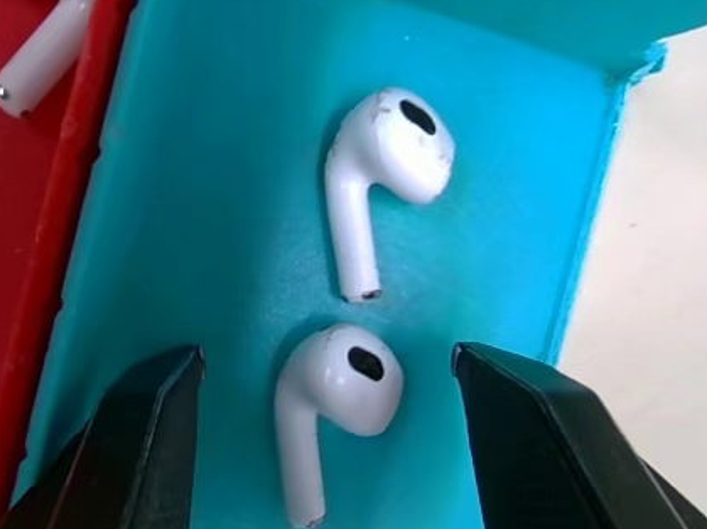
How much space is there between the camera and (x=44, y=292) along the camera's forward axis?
0.07 m

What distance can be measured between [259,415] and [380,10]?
67 millimetres

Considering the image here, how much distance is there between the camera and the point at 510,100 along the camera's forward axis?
11.4 centimetres

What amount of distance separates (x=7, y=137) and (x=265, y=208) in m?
0.04

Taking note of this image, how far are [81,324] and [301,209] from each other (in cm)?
4.2

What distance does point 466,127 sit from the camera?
0.11 m

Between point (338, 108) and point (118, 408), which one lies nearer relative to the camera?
point (118, 408)

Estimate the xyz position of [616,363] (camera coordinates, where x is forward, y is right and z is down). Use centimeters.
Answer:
(11.9, 4.5, 1.7)

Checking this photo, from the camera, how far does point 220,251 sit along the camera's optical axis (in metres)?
0.10

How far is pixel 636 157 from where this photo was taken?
0.390ft

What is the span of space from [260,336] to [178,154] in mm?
31

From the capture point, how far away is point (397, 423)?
0.11 meters

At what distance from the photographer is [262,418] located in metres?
0.10

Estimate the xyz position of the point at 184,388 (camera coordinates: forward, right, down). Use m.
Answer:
(0.087, -0.023, 0.017)

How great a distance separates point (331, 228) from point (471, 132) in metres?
0.03

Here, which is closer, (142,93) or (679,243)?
(142,93)

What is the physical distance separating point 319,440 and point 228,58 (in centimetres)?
6.2

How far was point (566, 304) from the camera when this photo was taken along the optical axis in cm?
11.6

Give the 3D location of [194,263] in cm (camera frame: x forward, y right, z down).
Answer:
(10.4, -2.5, 0.0)

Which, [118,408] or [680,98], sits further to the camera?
[680,98]

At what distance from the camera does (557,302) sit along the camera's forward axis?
116 mm
